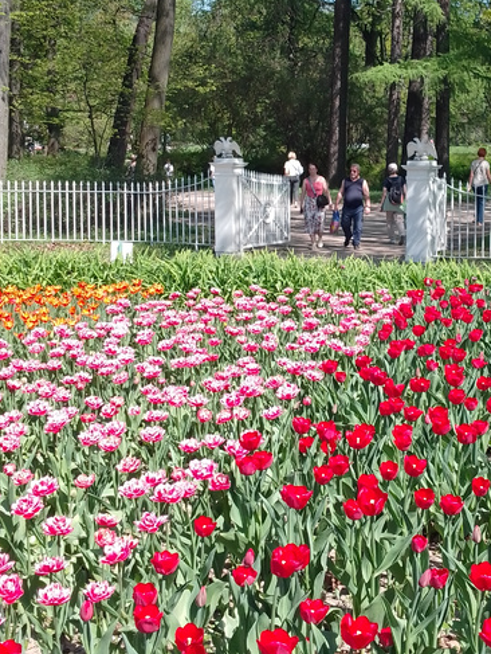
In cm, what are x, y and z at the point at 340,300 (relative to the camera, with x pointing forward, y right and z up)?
(785, 64, 18)

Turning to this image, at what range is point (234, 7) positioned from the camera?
33416 mm

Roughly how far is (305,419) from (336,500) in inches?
13.8

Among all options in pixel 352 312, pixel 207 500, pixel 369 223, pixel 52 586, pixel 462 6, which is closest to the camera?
pixel 52 586

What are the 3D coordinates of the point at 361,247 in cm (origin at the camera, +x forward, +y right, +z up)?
(1804, 181, 124)

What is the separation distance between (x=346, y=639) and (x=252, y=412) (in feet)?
8.79

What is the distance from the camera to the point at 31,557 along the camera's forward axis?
12.6 ft

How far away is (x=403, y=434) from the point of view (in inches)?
166

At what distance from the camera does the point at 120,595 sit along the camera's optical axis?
3.45 m

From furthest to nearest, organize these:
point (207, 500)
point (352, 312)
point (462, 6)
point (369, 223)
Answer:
point (462, 6)
point (369, 223)
point (352, 312)
point (207, 500)

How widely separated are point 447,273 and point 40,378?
4985 mm

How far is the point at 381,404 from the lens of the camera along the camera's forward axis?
4398mm

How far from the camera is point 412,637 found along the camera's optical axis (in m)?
3.11

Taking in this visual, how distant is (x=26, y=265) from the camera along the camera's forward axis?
37.8 ft

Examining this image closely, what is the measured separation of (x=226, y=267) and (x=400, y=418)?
547 cm

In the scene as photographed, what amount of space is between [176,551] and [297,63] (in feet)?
105

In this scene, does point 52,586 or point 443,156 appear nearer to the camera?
point 52,586

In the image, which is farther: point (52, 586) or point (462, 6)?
point (462, 6)

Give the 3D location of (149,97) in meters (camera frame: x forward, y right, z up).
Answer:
(20.84, -1.69, 4.09)

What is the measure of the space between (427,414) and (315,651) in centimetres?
177

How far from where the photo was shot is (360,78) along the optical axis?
91.8 feet

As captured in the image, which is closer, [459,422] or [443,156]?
[459,422]

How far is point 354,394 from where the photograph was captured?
5.30 metres
